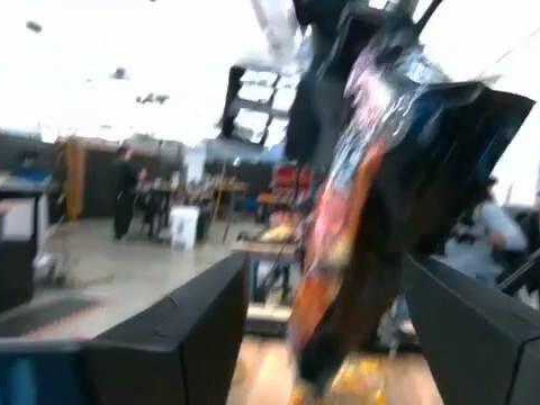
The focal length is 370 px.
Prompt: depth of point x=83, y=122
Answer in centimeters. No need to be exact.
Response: The camera is 555 centimeters from point x=83, y=122.

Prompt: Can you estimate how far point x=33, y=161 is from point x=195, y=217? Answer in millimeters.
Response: Roughly 2319 millimeters in a straight line.

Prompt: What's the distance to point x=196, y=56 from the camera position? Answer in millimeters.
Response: 5327 millimeters or so.

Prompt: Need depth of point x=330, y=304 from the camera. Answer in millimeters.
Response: The camera is 121 millimeters from point x=330, y=304.

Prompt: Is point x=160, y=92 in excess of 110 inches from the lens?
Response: yes

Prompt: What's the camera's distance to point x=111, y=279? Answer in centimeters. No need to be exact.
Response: About 428 centimeters.

